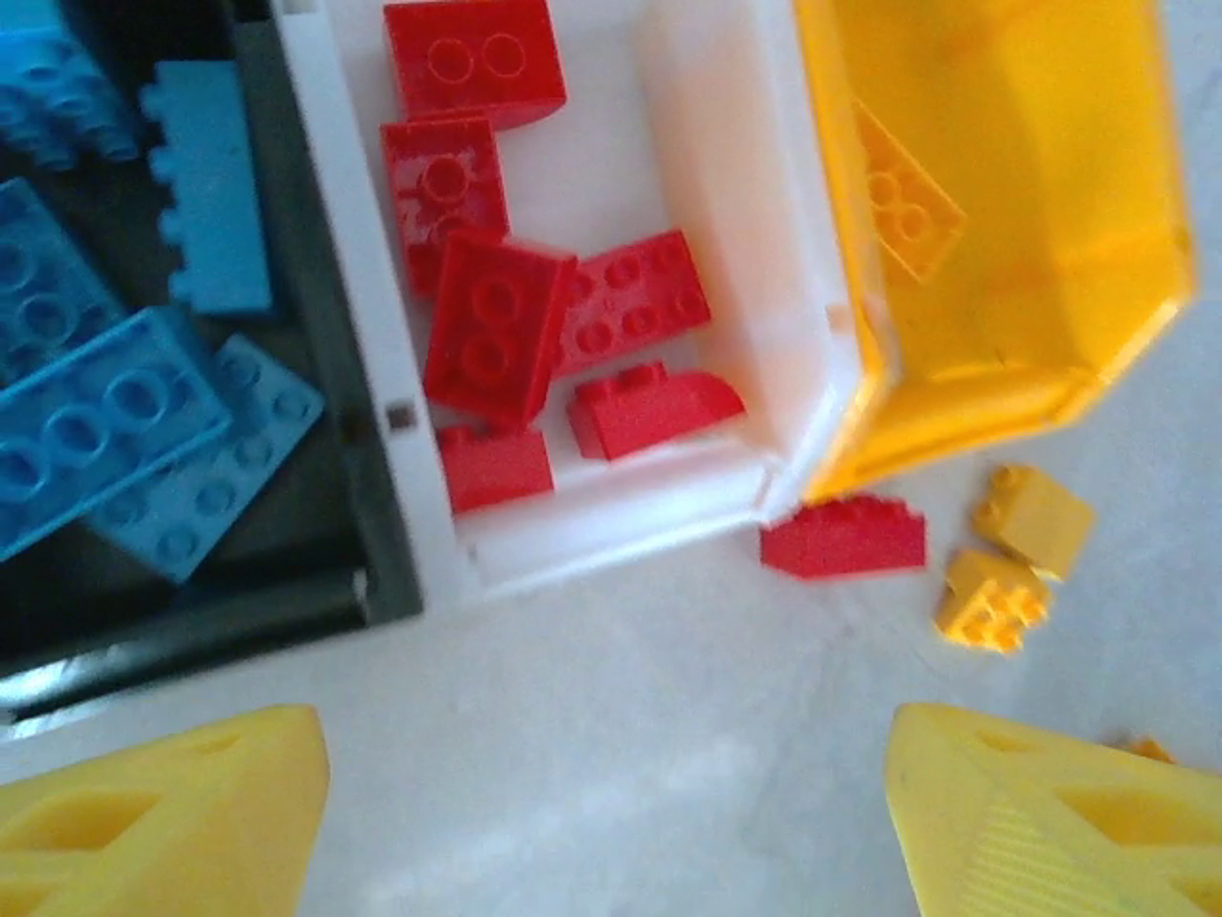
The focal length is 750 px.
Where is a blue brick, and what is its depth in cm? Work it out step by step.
Location: (128, 405)
Endpoints: (54, 364), (123, 489)
Apparent size = √((123 - 54)² + (489 - 364)²) = 143 px
Actual size ≈ 3.2 cm
Depth = focal length × actual size / apparent size = 750 × 3.2 / 143 = 16.8 cm
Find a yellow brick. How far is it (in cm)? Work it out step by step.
Location: (1028, 514)
Endpoints: (990, 491), (1081, 547)
Apparent size = √((1081 - 990)² + (547 - 491)²) = 107 px
Actual size ≈ 4.3 cm
Depth = focal length × actual size / apparent size = 750 × 4.3 / 107 = 30.1 cm
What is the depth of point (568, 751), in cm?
25.9
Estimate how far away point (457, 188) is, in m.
0.21
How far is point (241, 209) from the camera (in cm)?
19.2
